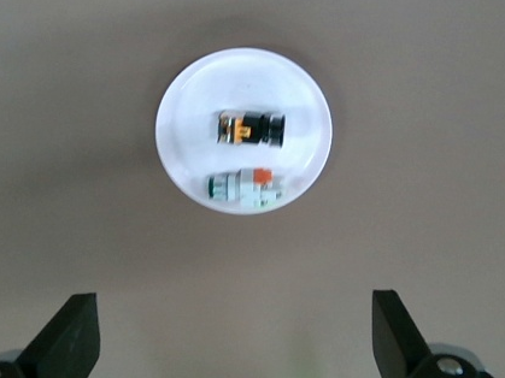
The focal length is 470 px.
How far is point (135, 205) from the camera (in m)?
0.535
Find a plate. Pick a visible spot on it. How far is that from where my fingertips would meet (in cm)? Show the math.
Where the fingertips would meet: pixel (234, 300), depth ≈ 16.4 cm
Plate: pixel (234, 80), depth ≈ 48.7 cm
Forward = object depth − fingertip depth = 48.7 − 16.4 = 32.3 cm
Right of the fingertips ≈ -2.1 cm
Down from the fingertips ≈ -11.3 cm
Straight-line distance = √(forward² + right² + down²) = √(32.3² + (-2.1)² + (-11.3)²) = 34.3 cm
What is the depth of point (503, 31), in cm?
47.7
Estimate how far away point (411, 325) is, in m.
0.124
